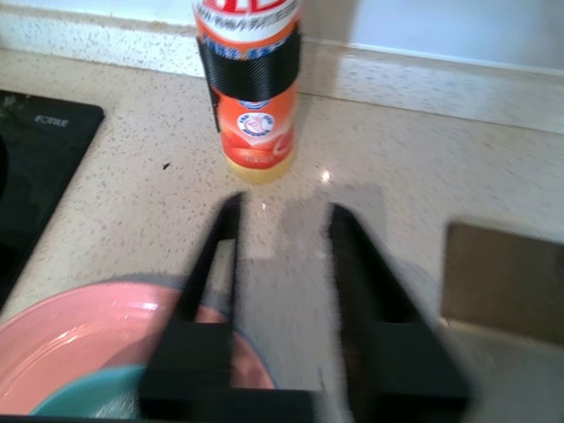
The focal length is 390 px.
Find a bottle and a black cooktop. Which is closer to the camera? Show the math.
Bottle: pixel (247, 28), depth ~ 18.4 cm
Black cooktop: pixel (5, 140), depth ~ 34.0 cm
Comparison: 18.4 < 34.0
Answer: bottle
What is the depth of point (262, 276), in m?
0.28
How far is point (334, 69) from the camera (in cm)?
33.2
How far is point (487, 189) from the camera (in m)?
0.30
